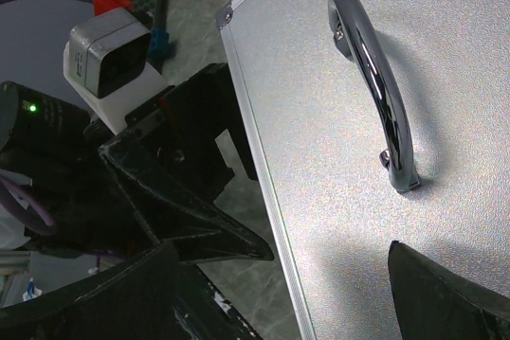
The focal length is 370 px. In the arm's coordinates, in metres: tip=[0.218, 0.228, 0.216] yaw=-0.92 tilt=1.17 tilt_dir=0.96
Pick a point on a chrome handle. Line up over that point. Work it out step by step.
Chrome handle: pixel (355, 37)
Spot straight below the gripper: (337, 255)
Offset right in the picture ≈ 0.035 m
Offset up in the picture ≈ 0.082 m
Picture right, in the arm's axes = (cos(yaw), sin(yaw)) = (cos(-0.92), sin(-0.92)) = (0.606, -0.796)
Picture up, in the arm's axes = (-sin(yaw), cos(yaw)) = (0.796, 0.606)
Move = offset right * picture right + offset up * picture up = 0.035 * (0.606, -0.796) + 0.082 * (0.796, 0.606) = (0.086, 0.022) m
Goal = tip + move = (0.218, 0.228) + (0.086, 0.022) = (0.304, 0.250) m
Distance to move = sqrt(0.086^2 + 0.022^2) = 0.089 m
Lined up already (within 0.02 m)? 0.089 >= 0.02, so no
